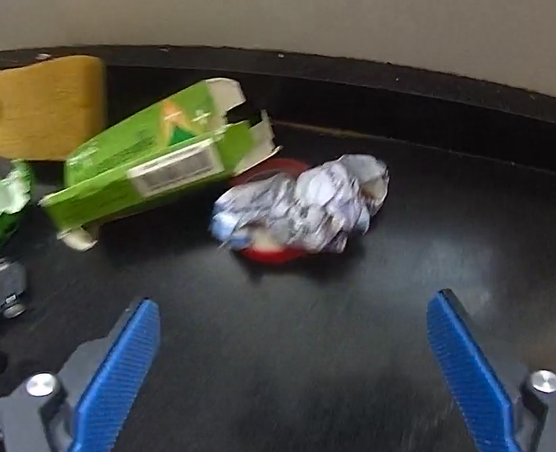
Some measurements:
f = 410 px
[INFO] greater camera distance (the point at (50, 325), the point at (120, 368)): point at (50, 325)
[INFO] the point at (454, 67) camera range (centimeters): 18
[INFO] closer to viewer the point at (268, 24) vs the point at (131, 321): point at (131, 321)
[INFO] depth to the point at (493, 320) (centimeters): 17
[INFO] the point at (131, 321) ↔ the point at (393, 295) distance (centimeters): 12
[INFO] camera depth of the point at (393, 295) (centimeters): 19
